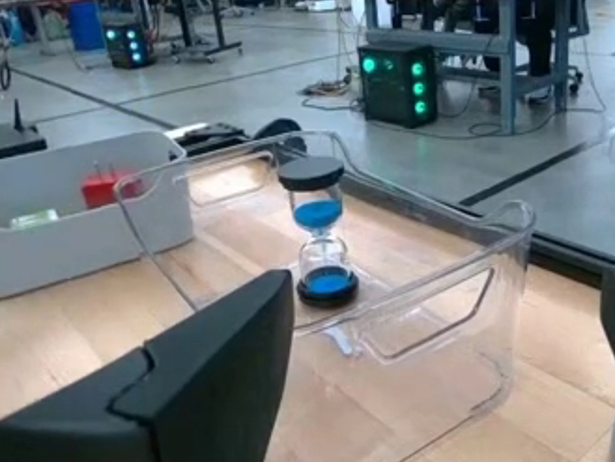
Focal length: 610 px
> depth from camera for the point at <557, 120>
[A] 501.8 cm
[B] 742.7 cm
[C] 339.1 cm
C
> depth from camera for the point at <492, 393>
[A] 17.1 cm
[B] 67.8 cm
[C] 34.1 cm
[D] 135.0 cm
C
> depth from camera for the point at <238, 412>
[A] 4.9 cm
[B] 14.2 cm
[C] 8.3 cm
C
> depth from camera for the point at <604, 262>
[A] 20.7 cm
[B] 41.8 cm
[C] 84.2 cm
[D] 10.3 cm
B
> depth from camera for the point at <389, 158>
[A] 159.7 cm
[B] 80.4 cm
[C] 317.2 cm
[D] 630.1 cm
C
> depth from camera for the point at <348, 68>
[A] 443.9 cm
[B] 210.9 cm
A
